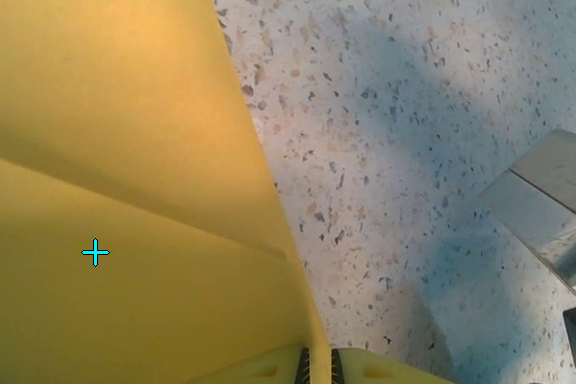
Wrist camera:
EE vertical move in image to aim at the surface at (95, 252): up
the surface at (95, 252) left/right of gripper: left
